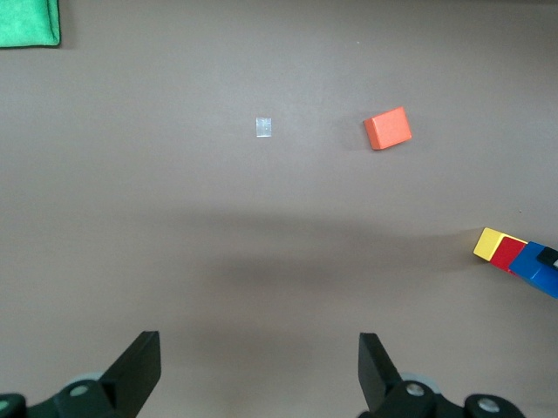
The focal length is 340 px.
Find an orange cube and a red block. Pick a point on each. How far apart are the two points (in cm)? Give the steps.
Orange cube: pixel (388, 130), depth ≈ 50.0 cm
Red block: pixel (510, 247), depth ≈ 50.2 cm
Gap across the image ≈ 25.4 cm
Depth gap = 50.2 − 50.0 = 0.2 cm
Distance = √(gap across the image² + depth gap²) = √(25.4² + 0.2²) = 25.4 cm
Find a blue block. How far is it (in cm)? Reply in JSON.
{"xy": [541, 276], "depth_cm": 42.5}
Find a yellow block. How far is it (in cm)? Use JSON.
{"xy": [491, 239], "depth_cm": 54.6}
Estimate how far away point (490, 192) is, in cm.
55.9
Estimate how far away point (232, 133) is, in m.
0.539
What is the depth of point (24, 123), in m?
0.534
